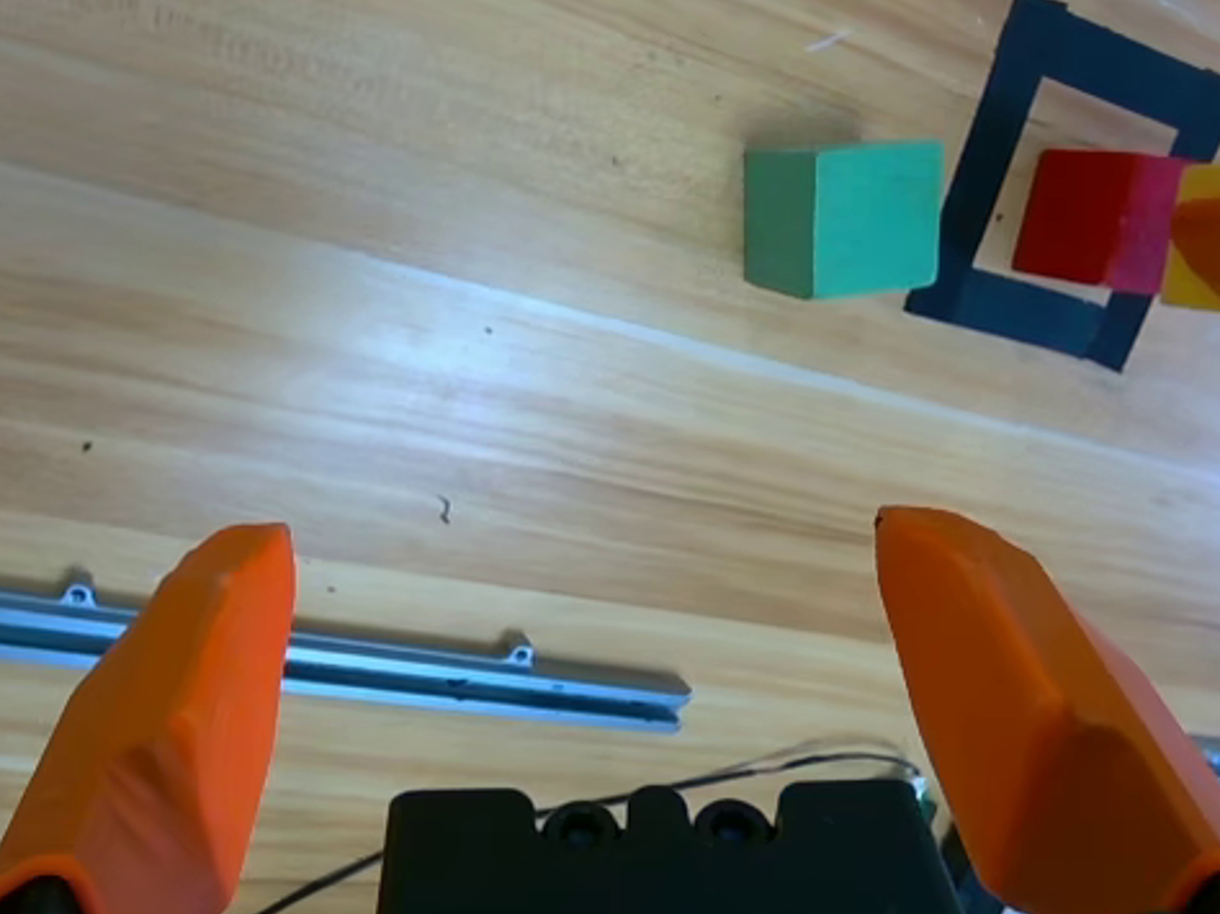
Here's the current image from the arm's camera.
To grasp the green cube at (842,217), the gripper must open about 5.5 centimeters.
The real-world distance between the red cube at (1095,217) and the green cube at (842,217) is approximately 9.8 centimeters.
